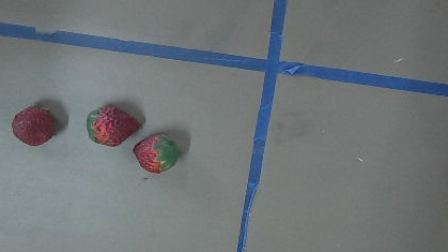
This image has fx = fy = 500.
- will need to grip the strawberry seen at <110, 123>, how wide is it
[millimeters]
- ~34 millimeters
